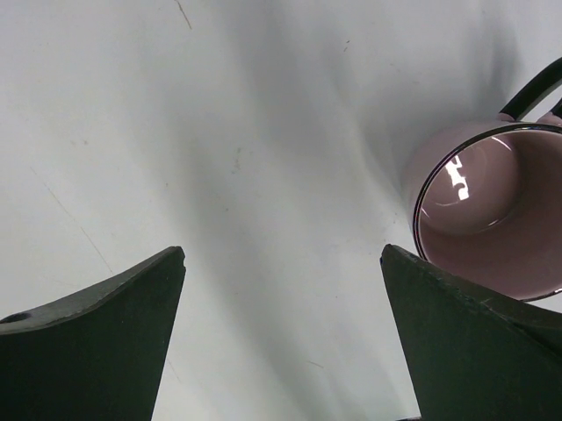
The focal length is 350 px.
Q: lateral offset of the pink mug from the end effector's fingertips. right: 140 mm
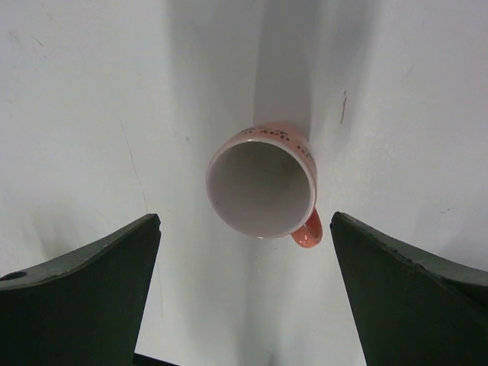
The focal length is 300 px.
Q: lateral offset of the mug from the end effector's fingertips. right: 13 mm
